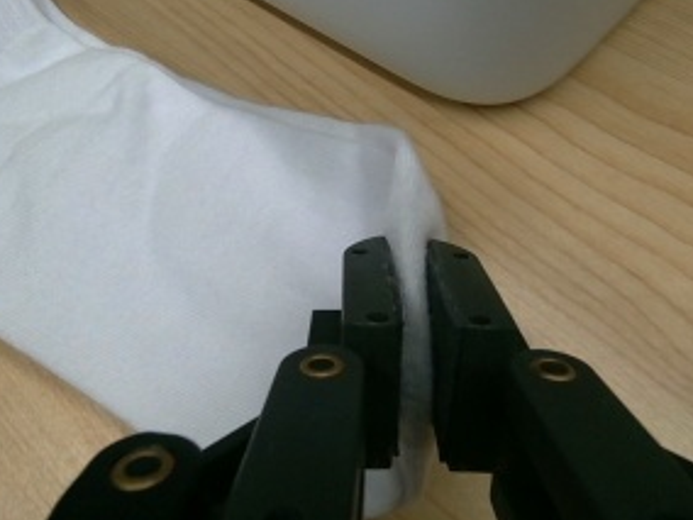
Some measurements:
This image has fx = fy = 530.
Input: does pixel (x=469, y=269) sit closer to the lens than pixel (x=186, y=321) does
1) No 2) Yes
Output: 2)
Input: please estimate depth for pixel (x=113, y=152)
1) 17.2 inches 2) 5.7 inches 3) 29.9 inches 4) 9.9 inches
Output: 2)
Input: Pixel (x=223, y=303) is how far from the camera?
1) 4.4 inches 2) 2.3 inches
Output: 1)
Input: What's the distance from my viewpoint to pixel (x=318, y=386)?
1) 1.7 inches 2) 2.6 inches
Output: 2)
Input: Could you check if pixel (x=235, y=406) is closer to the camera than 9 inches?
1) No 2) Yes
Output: 2)
